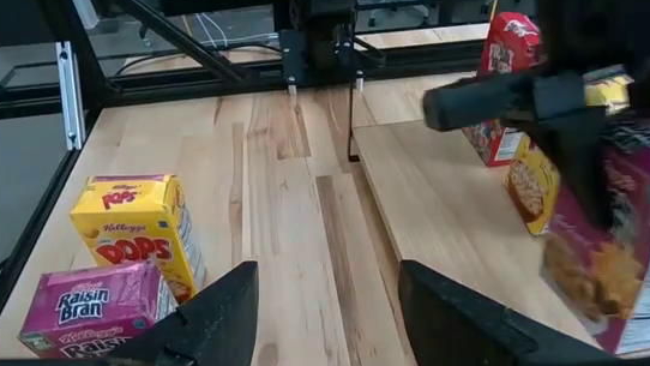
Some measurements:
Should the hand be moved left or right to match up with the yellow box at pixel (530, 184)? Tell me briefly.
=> The yellow box at pixel (530, 184)? right.
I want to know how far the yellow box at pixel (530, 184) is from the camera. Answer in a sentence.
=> It's about 0.331 metres away.
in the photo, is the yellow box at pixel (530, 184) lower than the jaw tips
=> No.
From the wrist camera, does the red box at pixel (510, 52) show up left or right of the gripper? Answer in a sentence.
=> Pretty sure it's right.
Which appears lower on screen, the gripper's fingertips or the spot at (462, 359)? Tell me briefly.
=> In the image, the spot at (462, 359) appears lower than the gripper's fingertips.
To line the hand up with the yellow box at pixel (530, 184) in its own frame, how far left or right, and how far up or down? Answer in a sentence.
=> It's 0.189 metres right and 0.040 metres down in the gripper's frame.
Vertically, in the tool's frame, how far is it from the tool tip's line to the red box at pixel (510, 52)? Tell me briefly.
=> 0.066 metres up in the tool frame.
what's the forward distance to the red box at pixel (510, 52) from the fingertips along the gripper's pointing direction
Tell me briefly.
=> About 0.273 metres along the axis.
